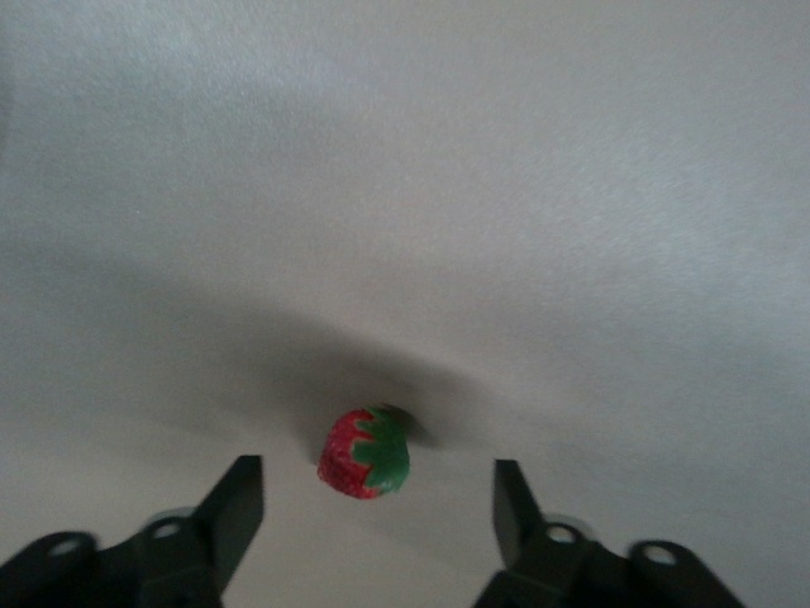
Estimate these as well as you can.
Estimate the gripper-frame move that brings the fingertips to the strawberry @ [366, 452]. 0.2 in to the left, then 0.6 in up, then 0.0 in forward.
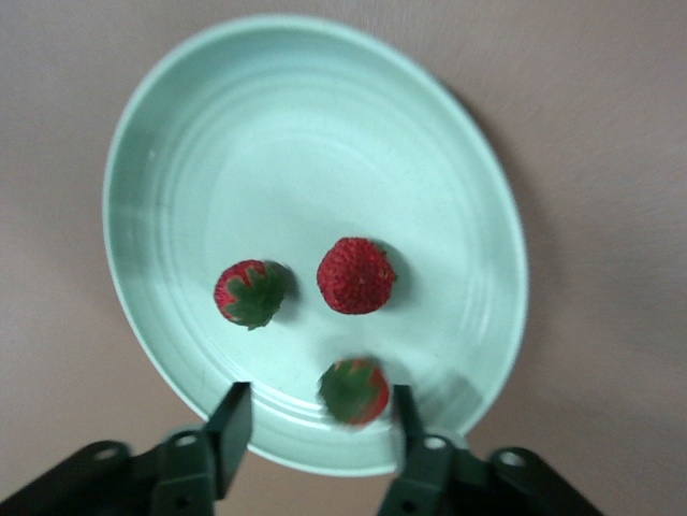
Estimate the gripper-frame move that brings the fingertips to the mint-green plate @ [322, 140]. 0.0 in to the right, then 4.4 in up, then 0.8 in forward.
